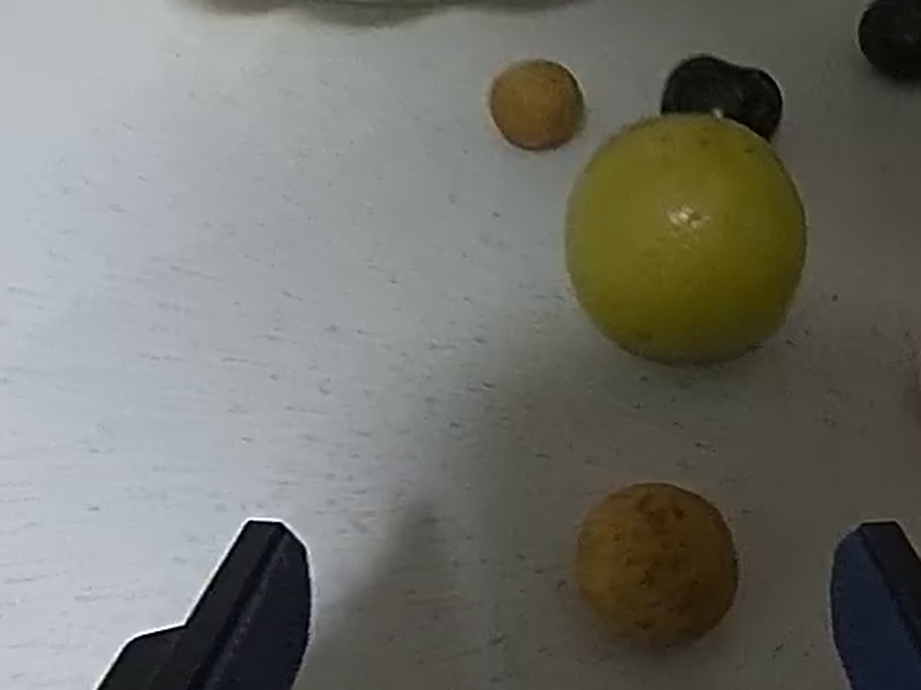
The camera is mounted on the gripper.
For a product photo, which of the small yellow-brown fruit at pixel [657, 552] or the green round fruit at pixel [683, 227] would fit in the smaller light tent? The small yellow-brown fruit
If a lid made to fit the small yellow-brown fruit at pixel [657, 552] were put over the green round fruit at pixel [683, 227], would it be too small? Yes
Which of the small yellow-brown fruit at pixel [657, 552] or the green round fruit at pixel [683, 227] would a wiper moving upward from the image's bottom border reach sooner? The small yellow-brown fruit
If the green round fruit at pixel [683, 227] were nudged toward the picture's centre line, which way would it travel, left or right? Left
